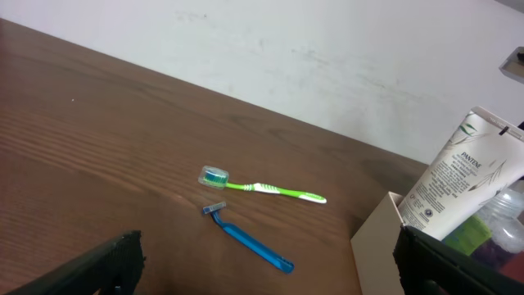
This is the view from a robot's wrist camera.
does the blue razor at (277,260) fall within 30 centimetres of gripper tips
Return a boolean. true
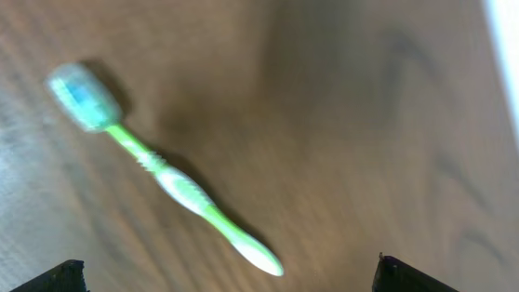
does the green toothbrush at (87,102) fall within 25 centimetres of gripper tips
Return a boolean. true
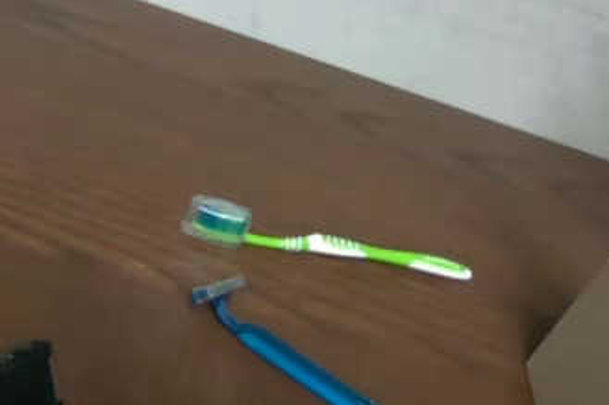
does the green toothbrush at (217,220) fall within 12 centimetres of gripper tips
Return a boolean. false
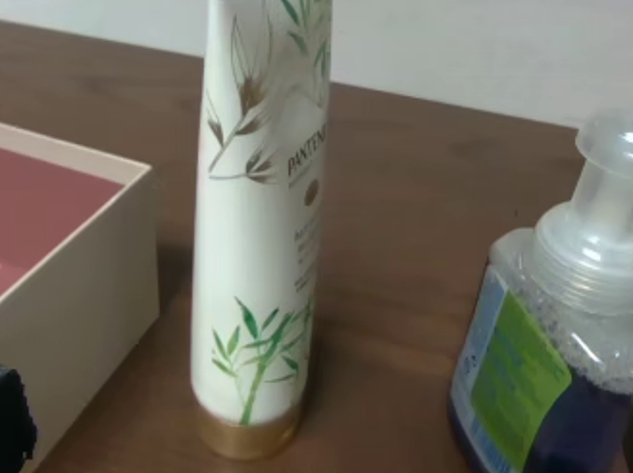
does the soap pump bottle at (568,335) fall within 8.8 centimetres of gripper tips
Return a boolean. false
